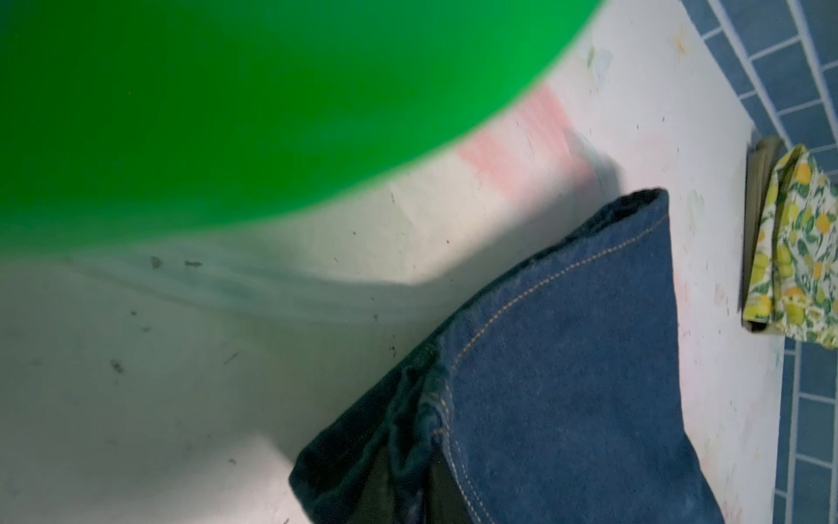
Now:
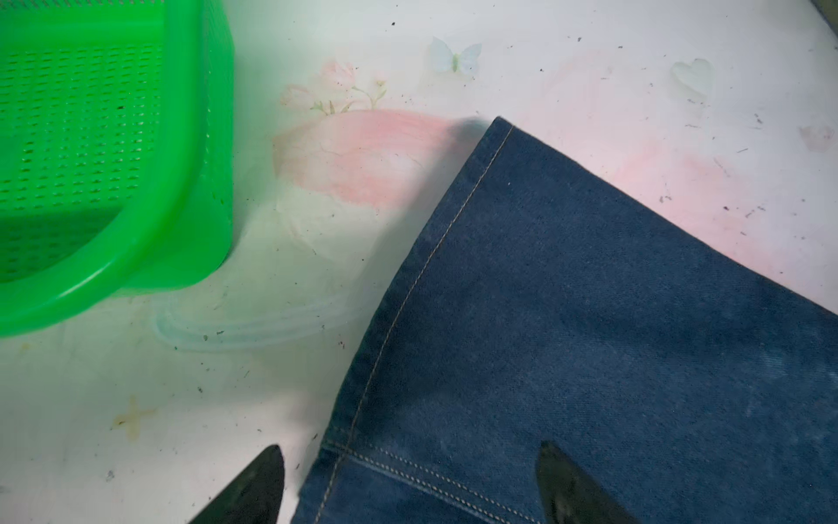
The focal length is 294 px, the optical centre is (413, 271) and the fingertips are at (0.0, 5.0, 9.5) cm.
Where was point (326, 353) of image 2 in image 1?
[367, 357]
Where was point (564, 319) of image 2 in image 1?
[609, 399]
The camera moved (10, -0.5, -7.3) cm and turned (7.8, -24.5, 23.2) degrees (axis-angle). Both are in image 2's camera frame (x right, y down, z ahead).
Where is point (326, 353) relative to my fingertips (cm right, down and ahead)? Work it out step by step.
Match in image 1: (367, 357)
Lens distortion: small
Corrected for the turn = (367, 357) rotated by (-7.8, 24.5, -23.2) degrees = (544, 394)
Shift in x = 544 - 326 = 218 px
Pixels from centre = 544 - 413 = 131 px
Depth = (focal length · move right - pixels from centre · move ahead) / shift = (294 · 10 - 131 · (-7.3)) / 218 = (2940 - (-956.3)) / 218 = 3896.3 / 218 = 17.9 cm
Right of the camera ≈ -5.3 cm
Down from the camera ≈ 4.6 cm
From the fingertips = (right, down, depth) - fingertips = (-5.3, 4.6, 17.9) - (0.0, 5.0, 9.5) = (-5.3, -0.4, 8.4) cm
Between the fingers? no
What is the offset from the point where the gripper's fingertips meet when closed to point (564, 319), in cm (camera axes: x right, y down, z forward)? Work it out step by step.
Match in image 1: (609, 399)
Lens distortion: small
Corrected for the turn = (609, 399) rotated by (-7.8, 24.5, -23.2) degrees = (1010, 359)
Shift in x = 1010 - 564 = 446 px
Pixels from centre = 1010 - 413 = 597 px
Depth = (focal length · move right - pixels from centre · move ahead) / shift = (294 · 10 - 597 · (-7.3)) / 446 = (2940 - (-4358.1)) / 446 = 7298.1 / 446 = 16.4 cm
Right of the camera ≈ 8.5 cm
Down from the camera ≈ 2.5 cm
From the fingertips = (right, down, depth) - fingertips = (8.5, 2.5, 16.4) - (0.0, 5.0, 9.5) = (8.5, -2.5, 6.9) cm
Between the fingers? no
